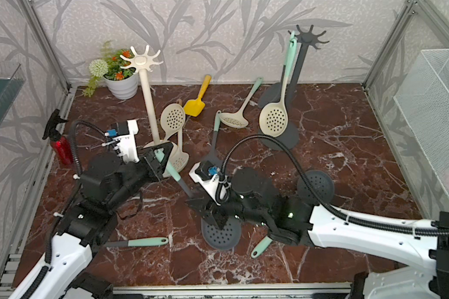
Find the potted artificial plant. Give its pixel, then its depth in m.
(120, 82), 1.091 m
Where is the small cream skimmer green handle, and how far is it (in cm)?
(237, 119), 111.4 cm
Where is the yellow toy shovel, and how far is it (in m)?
(192, 107), 1.149 m
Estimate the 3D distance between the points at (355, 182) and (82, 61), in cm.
101.9
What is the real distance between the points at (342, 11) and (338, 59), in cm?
21.4
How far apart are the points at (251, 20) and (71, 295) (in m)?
0.906
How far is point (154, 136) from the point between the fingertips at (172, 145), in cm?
19.4
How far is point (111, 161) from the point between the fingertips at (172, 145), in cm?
19.4
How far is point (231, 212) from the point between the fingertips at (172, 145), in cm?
20.5
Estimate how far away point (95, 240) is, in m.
0.545
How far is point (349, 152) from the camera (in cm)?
103.7
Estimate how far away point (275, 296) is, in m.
0.782
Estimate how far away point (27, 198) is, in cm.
98.6
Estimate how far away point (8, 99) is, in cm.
71.9
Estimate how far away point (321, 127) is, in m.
1.110
